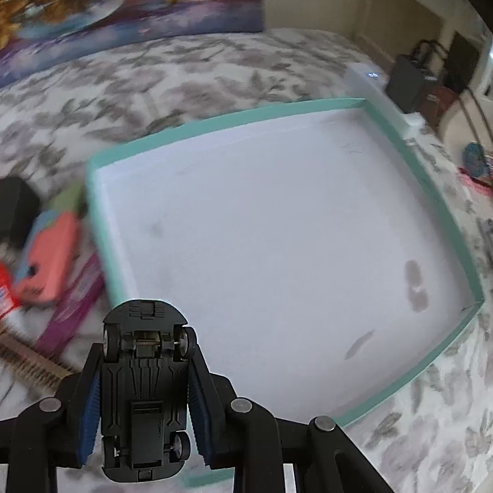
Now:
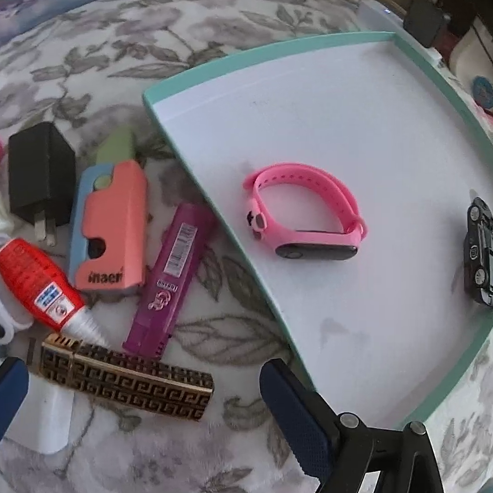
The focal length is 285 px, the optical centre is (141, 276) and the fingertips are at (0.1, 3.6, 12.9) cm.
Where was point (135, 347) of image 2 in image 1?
[43, 342]
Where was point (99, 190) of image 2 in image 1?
[46, 230]
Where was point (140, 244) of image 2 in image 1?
[59, 274]
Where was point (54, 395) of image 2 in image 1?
out of view
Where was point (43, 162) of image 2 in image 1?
[13, 205]
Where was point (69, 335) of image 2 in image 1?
[2, 325]
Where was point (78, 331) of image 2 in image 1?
[10, 323]
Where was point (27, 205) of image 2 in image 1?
out of view
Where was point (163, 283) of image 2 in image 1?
[70, 302]
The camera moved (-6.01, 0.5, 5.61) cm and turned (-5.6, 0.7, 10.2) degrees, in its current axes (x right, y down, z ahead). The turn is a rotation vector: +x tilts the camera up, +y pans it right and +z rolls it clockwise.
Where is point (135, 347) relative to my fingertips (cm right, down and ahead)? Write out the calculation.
Same point in image 1: (43, 342)
Lens distortion: too large to triangulate
Depth: about 13.6 cm
Right of the camera = (x - centre x) * depth / focal length = (135 - 141) * 13.6 / 285 = -0.3 cm
Down from the camera = (y - centre y) * depth / focal length = (347 - 276) * 13.6 / 285 = 3.4 cm
From the fingertips = (right, down, depth) - fingertips = (-0.3, 3.4, 13.6) - (0.1, 3.6, 12.9) = (-0.4, -0.2, 0.7) cm
Is that point where the fingertips would close? maybe
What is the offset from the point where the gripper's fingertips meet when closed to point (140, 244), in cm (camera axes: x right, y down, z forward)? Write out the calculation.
Same point in image 1: (59, 274)
Lens distortion: small
Without the rotation = (59, 274) rotated by (5.6, -0.7, -10.2) degrees = (53, 261)
Parallax in x = 53 - 140 = -87 px
Pixels from centre = 53 - 141 = -88 px
Depth = (focal length * move right - pixels from centre * move ahead) / parallax = (285 * (-6.01) - (-88) * 5.61) / (-87) = (-1712.85 - (-493.68)) / (-87) = -1219.17 / (-87) = 14.0 cm
Right of the camera = (x - centre x) * depth / focal length = (140 - 141) * 14.0 / 285 = 0.0 cm
Down from the camera = (y - centre y) * depth / focal length = (244 - 276) * 14.0 / 285 = -1.6 cm
From the fingertips = (right, down, depth) - fingertips = (0.0, -1.6, 14.0) - (0.1, 3.6, 12.9) = (-0.1, -5.2, 1.1) cm
Is that point where the fingertips would close? no
